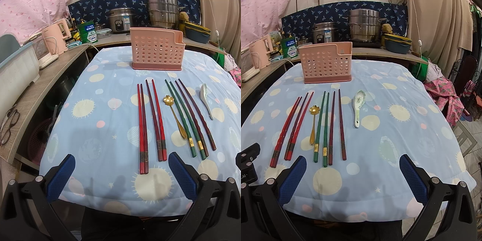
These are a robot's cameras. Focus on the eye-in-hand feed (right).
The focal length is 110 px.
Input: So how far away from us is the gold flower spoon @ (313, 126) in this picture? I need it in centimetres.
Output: 25.5
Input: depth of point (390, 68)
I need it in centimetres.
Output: 55.8
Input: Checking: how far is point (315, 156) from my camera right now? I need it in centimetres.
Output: 19.8
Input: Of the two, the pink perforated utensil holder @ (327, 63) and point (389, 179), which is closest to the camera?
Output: point (389, 179)
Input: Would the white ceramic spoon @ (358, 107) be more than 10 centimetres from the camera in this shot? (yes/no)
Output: yes
